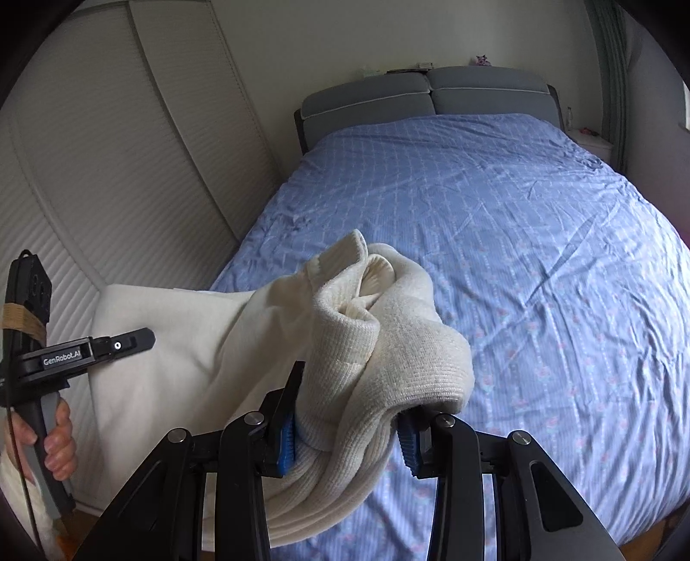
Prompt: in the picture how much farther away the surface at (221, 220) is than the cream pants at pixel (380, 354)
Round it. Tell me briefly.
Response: Close to 56 inches.

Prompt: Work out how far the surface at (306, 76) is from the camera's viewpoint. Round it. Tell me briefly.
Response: Roughly 58 inches from the viewpoint.

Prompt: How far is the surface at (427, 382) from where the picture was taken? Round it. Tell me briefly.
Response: The camera is 3 inches from the surface at (427, 382).

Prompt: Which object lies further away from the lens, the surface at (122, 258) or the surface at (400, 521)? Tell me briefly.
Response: The surface at (122, 258), it's more distant.

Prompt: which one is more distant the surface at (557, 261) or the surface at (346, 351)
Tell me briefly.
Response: That's the surface at (557, 261).

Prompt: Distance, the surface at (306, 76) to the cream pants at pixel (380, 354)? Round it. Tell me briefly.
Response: That's roughly 87 inches.

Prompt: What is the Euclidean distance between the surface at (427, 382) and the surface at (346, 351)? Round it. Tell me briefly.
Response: Roughly 1 inch in a straight line.

